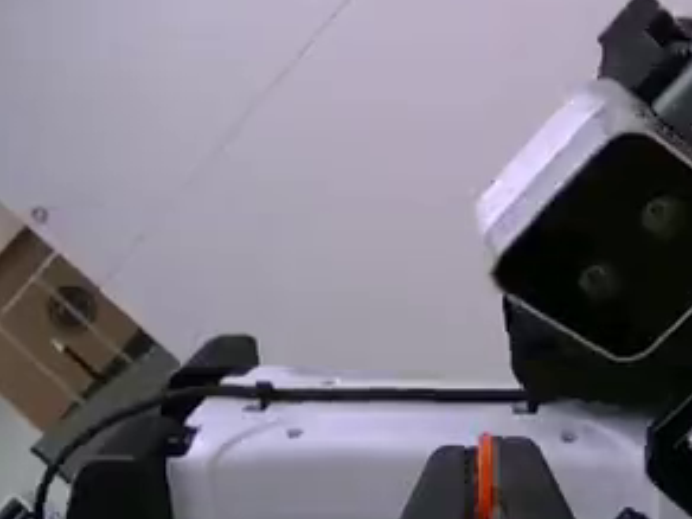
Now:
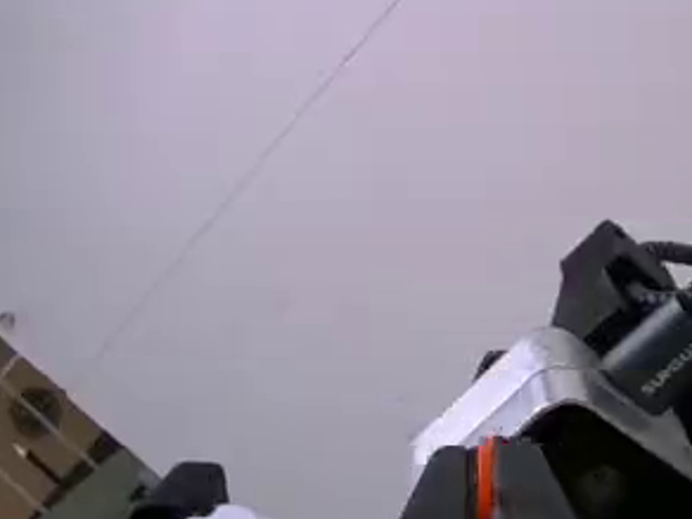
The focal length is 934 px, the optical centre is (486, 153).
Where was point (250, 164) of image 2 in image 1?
[282, 62]
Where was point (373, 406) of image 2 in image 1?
[403, 308]
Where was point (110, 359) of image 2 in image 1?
[142, 254]
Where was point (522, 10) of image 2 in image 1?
out of view
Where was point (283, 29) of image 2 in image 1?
out of view
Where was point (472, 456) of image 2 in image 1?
on the gripper
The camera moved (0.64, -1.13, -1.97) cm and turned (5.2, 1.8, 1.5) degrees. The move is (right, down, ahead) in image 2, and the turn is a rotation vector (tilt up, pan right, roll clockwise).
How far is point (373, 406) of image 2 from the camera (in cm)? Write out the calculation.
Match in image 1: (403, 308)
Lens distortion: small
Without the rotation = (403, 308) rotated by (-5.2, -1.8, -1.5) degrees = (377, 400)
Disparity in y = 400 - 406 = -6 px, too small to triangulate
Depth ≈ 86.0 cm
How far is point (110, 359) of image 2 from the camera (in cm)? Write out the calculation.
Match in image 1: (142, 254)
Lens distortion: small
Without the rotation = (142, 254) rotated by (-5.2, -1.8, -1.5) degrees = (107, 352)
Disparity in y = 352 - 359 = -7 px, too small to triangulate
Depth ≈ 85.6 cm
